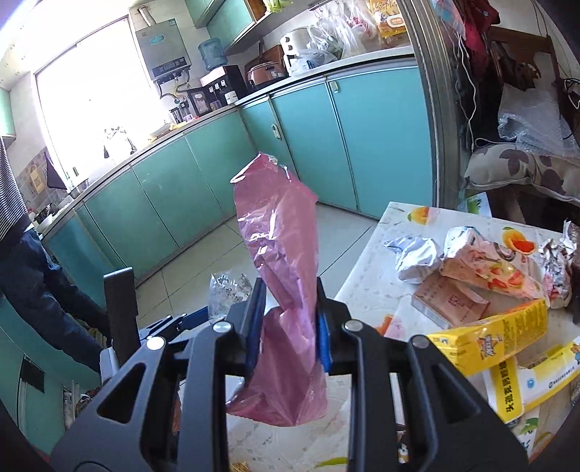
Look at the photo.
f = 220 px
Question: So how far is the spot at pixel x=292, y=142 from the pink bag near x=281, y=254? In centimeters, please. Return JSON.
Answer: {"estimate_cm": 117.0}

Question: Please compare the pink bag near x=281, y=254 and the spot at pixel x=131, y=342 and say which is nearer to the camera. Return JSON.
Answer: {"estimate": "pink bag near x=281, y=254"}

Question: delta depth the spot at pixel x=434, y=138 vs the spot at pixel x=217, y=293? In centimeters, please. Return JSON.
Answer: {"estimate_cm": 14.4}

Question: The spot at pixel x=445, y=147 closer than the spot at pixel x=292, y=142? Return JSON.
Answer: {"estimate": true}

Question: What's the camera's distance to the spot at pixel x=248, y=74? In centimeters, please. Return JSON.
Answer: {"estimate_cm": 132.2}

